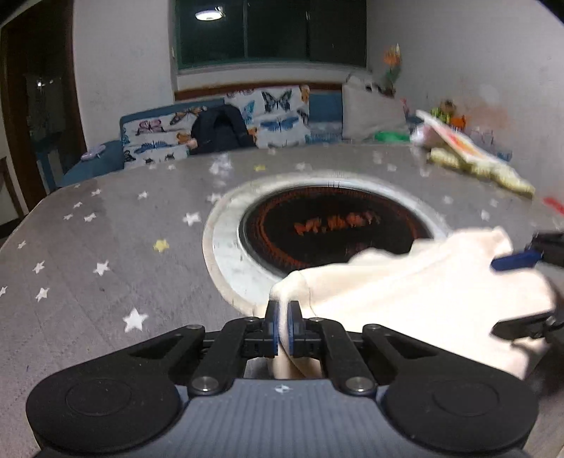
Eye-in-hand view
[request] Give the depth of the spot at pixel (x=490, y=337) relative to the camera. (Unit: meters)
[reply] 0.146 meters
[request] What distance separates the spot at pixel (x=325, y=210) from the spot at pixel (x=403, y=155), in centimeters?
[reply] 36.2 centimeters
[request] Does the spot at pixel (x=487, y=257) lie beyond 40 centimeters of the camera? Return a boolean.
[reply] False
